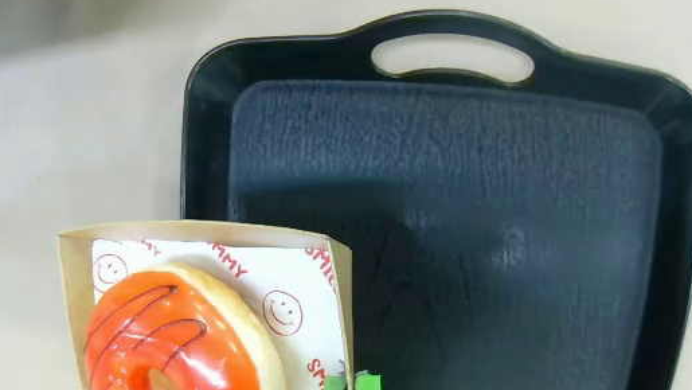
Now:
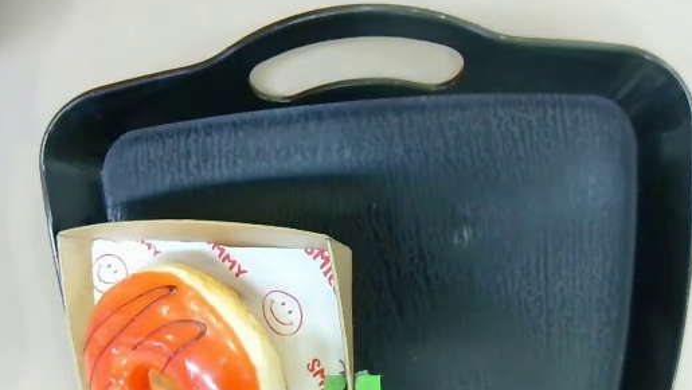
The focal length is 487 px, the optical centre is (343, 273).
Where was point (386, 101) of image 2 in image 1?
[470, 89]
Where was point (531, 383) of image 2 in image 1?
[556, 342]
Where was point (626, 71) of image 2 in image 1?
[657, 91]
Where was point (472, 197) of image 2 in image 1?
[527, 173]
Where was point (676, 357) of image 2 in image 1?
[680, 333]
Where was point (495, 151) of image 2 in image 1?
[549, 140]
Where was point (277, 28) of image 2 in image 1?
[397, 19]
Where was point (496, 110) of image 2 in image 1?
[554, 110]
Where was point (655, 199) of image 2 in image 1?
[673, 199]
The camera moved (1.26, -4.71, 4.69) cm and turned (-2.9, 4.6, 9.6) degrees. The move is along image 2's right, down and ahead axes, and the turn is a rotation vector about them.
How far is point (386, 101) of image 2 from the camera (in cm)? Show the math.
In image 1: (470, 89)
Lens distortion: too large to triangulate
Depth: about 19.2 cm
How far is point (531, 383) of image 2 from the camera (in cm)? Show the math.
In image 1: (556, 342)
Lens distortion: too large to triangulate
Depth: about 22.2 cm
